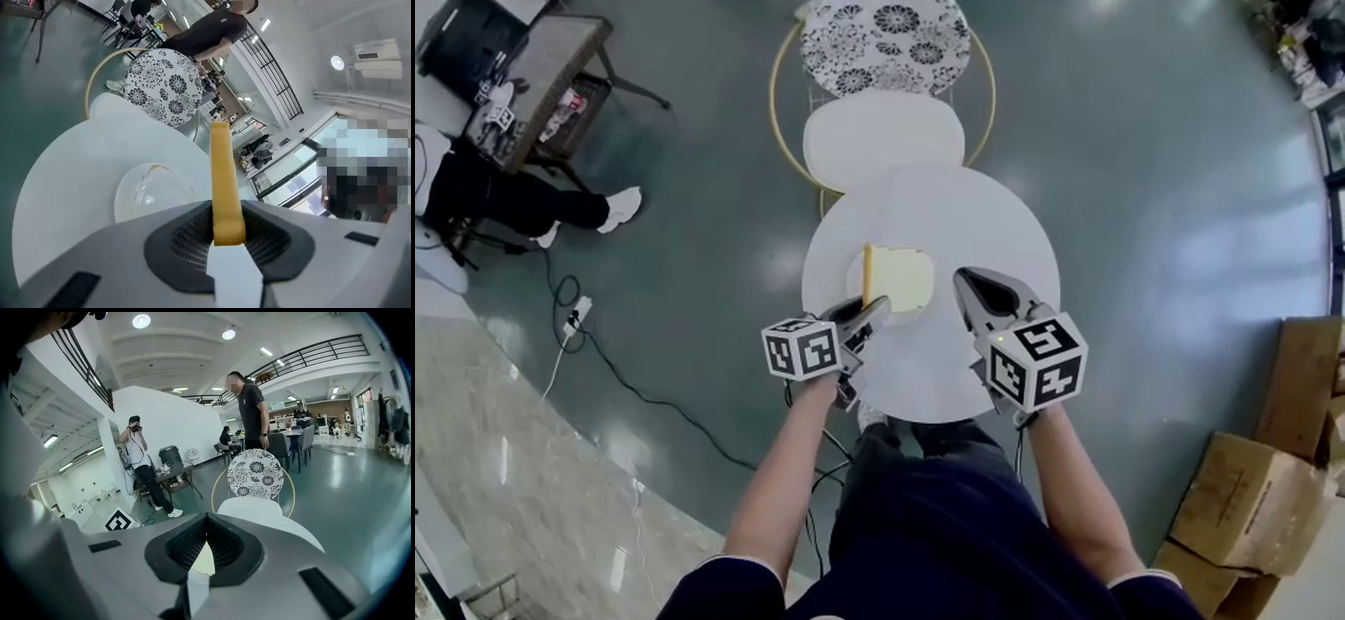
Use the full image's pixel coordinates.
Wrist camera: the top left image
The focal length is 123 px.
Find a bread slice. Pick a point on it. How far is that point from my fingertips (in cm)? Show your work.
Where the fingertips would meet: pixel (231, 198), depth ≈ 11.0 cm
Bread slice: pixel (221, 171), depth ≈ 10.8 cm
Forward = object depth - fingertip depth = 10.8 - 11.0 = -0.2 cm
Right of the fingertips ≈ -0.9 cm
Down from the fingertips ≈ -2.7 cm
Distance = sqrt(forward^2 + right^2 + down^2) = sqrt((-0.2)^2 + (-0.9)^2 + (-2.7)^2) = 2.9 cm
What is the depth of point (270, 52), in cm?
419.3
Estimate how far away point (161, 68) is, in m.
0.512
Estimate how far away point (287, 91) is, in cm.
487.9
